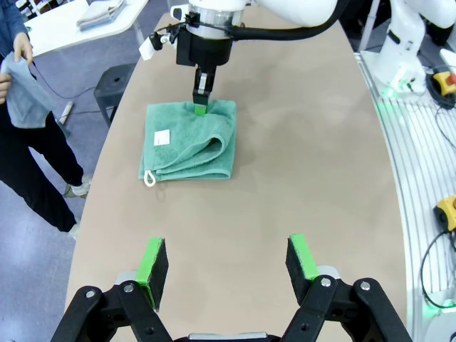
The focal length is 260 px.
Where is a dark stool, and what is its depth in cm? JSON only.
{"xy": [111, 85], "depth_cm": 129.9}
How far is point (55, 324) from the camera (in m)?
1.108
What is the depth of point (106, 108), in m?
1.381
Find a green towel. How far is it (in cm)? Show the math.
Position in the image: (198, 152)
Edges: (144, 140), (234, 140)
Span in the image = 234 - 144 = 90 px
Actual span ≈ 17.6 cm
Depth = focal length × actual span / span in the image = 260 × 17.6 / 90 = 50.8 cm
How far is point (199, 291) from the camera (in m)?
0.371
